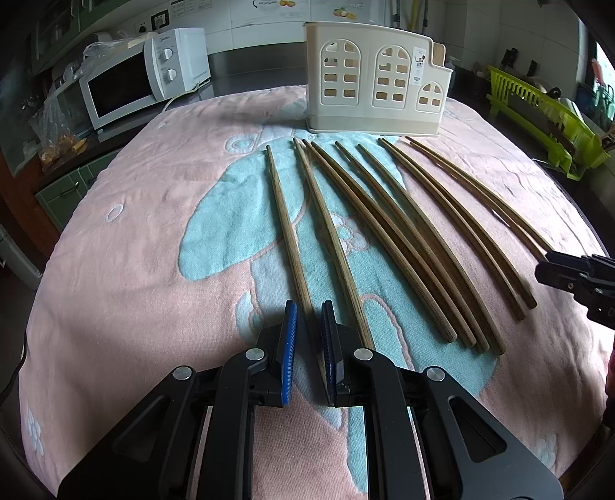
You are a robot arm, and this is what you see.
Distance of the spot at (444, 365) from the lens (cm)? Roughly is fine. approx. 10cm
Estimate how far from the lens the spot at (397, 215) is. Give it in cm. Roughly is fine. approx. 17cm
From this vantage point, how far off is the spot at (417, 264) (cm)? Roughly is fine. approx. 15cm
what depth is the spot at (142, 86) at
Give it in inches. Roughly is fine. approx. 19in
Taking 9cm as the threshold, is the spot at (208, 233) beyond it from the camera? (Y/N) Y
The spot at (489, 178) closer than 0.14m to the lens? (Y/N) N
